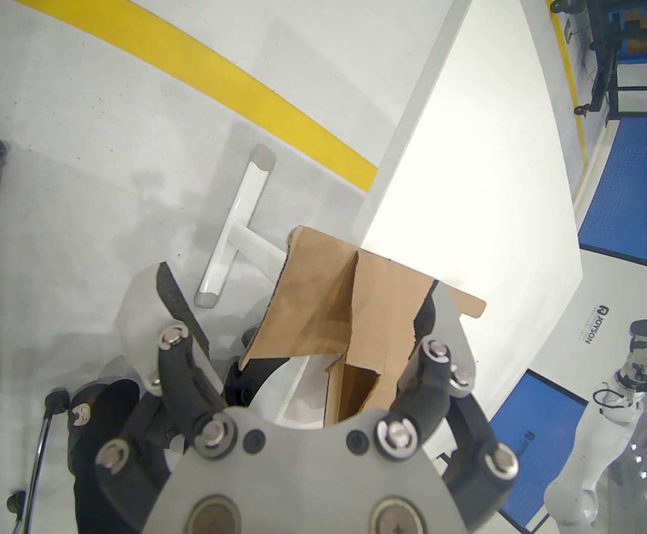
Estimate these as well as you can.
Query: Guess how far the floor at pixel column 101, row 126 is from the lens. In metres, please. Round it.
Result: 0.50 m
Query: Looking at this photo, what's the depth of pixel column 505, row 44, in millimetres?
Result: 152 mm
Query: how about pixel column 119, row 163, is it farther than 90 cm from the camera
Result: No
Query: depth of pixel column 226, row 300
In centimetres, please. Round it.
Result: 78 cm
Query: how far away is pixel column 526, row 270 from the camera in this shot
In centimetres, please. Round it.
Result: 35 cm
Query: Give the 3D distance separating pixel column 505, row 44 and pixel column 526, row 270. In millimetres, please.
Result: 313 mm
